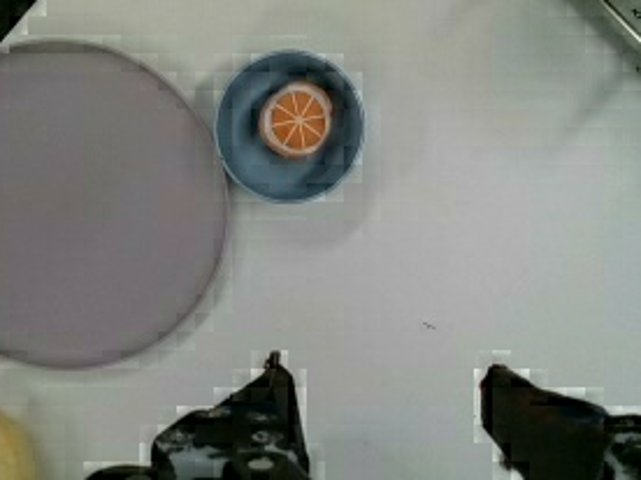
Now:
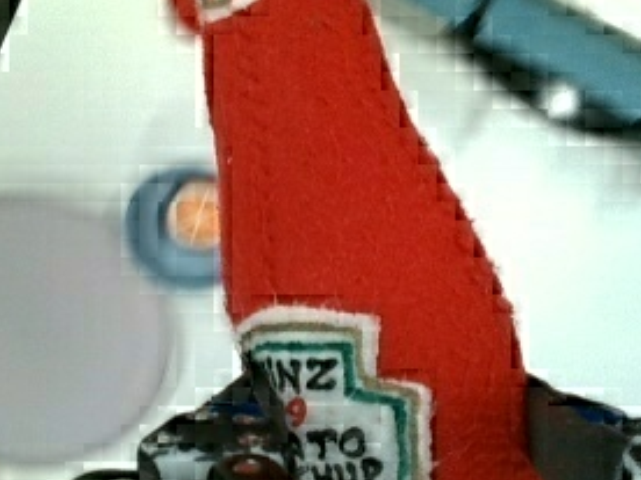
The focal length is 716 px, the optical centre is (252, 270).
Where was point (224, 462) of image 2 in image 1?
on the gripper
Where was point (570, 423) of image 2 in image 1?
on the gripper
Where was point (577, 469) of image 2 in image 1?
on the gripper
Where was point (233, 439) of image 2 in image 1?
on the gripper
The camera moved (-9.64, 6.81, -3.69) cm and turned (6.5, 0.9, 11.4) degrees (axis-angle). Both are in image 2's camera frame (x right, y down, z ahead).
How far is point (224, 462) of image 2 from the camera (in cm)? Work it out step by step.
Same point in image 1: it moves with the camera, so can't triangulate
Depth ≈ 11.1 cm
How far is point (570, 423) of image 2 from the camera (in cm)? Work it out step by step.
Same point in image 1: it moves with the camera, so can't triangulate
Depth ≈ 13.7 cm
